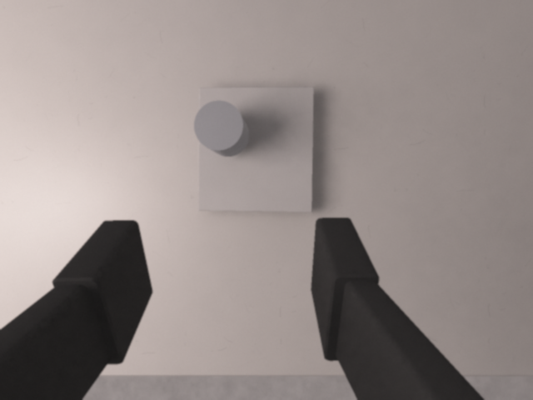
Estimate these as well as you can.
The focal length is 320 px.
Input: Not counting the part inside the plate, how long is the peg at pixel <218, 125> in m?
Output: 0.038
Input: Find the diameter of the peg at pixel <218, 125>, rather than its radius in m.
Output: 0.034
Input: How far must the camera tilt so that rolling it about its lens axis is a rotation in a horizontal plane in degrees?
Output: 3
